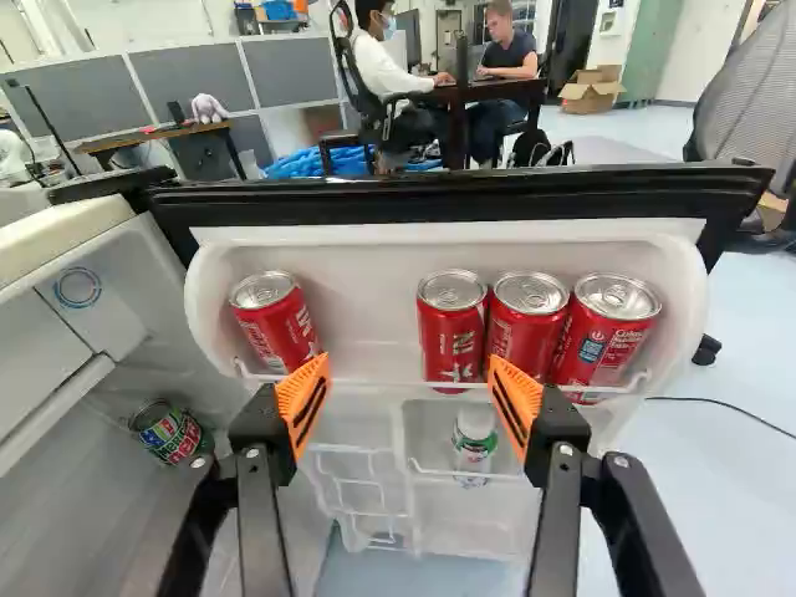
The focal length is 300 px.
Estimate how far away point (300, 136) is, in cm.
312.0
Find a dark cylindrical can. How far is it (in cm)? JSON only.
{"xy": [169, 432], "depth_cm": 40.1}
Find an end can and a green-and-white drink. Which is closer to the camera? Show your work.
End can: at (603, 333), depth ≈ 20.7 cm
Green-and-white drink: at (474, 444), depth ≈ 33.4 cm
Comparison: 20.7 < 33.4
Answer: end can
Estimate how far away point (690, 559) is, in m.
0.632
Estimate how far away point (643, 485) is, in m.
0.103
